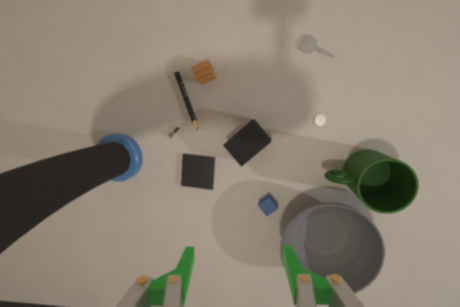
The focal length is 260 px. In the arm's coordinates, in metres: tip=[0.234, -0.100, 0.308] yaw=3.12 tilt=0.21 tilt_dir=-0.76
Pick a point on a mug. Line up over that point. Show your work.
Mug: at (378, 181)
Where the gripper would land: (264, 158)
Offset right in the image ≈ 0.188 m
Offset up in the image ≈ -0.034 m
Image right, in the arm's axes = (cos(yaw), sin(yaw)) = (cos(3.12), sin(3.12)) = (-1.000, 0.022)
Image up, in the arm's axes = (-sin(yaw), cos(yaw)) = (-0.022, -1.000)
Move = offset right × image right + offset up × image up = 0.188 × (-1.000, 0.022) + (-0.034) × (-0.022, -1.000) = (-0.187, 0.038) m
Goal = tip + move = (0.234, -0.100) + (-0.187, 0.038) = (0.047, -0.062) m
Distance to move = √((-0.187)² + 0.038²) = 0.191 m
Lined up before moving (within 0.02 m)? 0.191 ≥ 0.02, so no
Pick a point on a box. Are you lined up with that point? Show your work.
Box: at (247, 142)
Where the gripper would land: (264, 158)
Offset right in the image ≈ -0.025 m
Offset up in the image ≈ 0.033 m
Image right, in the arm's axes = (cos(yaw), sin(yaw)) = (cos(3.12), sin(3.12)) = (-1.000, 0.022)
Image up, in the arm's axes = (-sin(yaw), cos(yaw)) = (-0.022, -1.000)
Move = offset right × image right + offset up × image up = -0.025 × (-1.000, 0.022) + 0.033 × (-0.022, -1.000) = (0.024, -0.034) m
Goal = tip + move = (0.234, -0.100) + (0.024, -0.034) = (0.258, -0.134) m
Distance to move = √(0.024² + (-0.034)²) = 0.042 m
Lined up (within 0.02 m)? 0.042 ≥ 0.02, so no
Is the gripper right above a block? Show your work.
Block: at (267, 205)
Where the gripper would land: (264, 158)
Offset right in the image ≈ 0.008 m
Offset up in the image ≈ -0.076 m
Image right, in the arm's axes = (cos(yaw), sin(yaw)) = (cos(3.12), sin(3.12)) = (-1.000, 0.022)
Image up, in the arm's axes = (-sin(yaw), cos(yaw)) = (-0.022, -1.000)
Move = offset right × image right + offset up × image up = 0.008 × (-1.000, 0.022) + (-0.076) × (-0.022, -1.000) = (-0.006, 0.076) m
Goal = tip + move = (0.234, -0.100) + (-0.006, 0.076) = (0.228, -0.024) m
Distance to move = √((-0.006)² + 0.076²) = 0.076 m
Lined up (within 0.02 m)? 0.076 ≥ 0.02, so no
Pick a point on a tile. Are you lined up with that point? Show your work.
Tile: at (198, 171)
Where the gripper would land: (264, 158)
Offset right in the image ≈ -0.119 m
Offset up in the image ≈ -0.026 m
Image right, in the arm's axes = (cos(yaw), sin(yaw)) = (cos(3.12), sin(3.12)) = (-1.000, 0.022)
Image up, in the arm's axes = (-sin(yaw), cos(yaw)) = (-0.022, -1.000)
Move = offset right × image right + offset up × image up = -0.119 × (-1.000, 0.022) + (-0.026) × (-0.022, -1.000) = (0.120, 0.023) m
Goal = tip + move = (0.234, -0.100) + (0.120, 0.023) = (0.354, -0.077) m
Distance to move = √(0.120² + 0.023²) = 0.122 m
Lined up (within 0.02 m)? 0.122 ≥ 0.02, so no
